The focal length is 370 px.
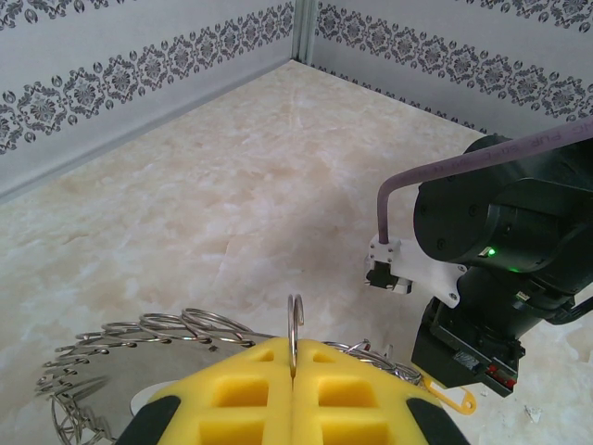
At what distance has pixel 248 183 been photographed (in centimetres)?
51.2

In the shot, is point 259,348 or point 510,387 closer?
point 259,348

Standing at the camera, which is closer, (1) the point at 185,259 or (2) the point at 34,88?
(1) the point at 185,259

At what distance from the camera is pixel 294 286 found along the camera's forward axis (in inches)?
15.68

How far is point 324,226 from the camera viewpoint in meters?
0.464

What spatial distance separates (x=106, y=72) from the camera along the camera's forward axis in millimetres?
521

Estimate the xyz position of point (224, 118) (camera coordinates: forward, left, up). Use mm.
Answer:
(625, 113, 184)

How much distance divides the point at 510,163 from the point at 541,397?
0.279 m

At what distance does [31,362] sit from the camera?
0.321m

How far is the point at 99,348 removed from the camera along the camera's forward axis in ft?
0.407

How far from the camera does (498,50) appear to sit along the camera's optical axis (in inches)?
25.16

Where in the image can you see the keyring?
(186,326)

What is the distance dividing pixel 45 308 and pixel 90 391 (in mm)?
268

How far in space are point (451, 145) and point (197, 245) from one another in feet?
1.515

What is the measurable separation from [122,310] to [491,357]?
0.327m

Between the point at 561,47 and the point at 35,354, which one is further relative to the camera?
the point at 561,47

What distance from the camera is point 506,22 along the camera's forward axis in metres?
0.612

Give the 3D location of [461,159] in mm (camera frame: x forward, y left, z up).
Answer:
(157, -74, 28)
